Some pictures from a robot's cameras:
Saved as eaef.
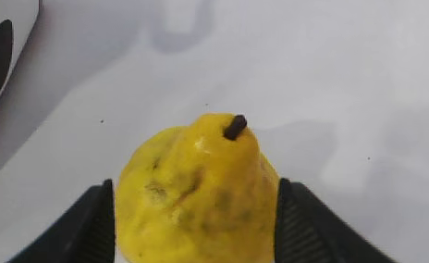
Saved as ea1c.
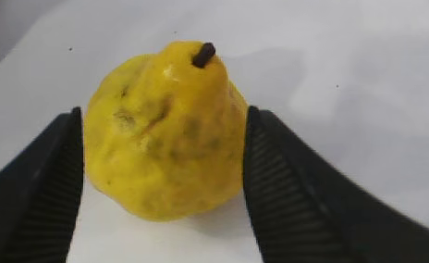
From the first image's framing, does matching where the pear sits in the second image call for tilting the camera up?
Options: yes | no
no
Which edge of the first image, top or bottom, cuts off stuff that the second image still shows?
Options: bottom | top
bottom
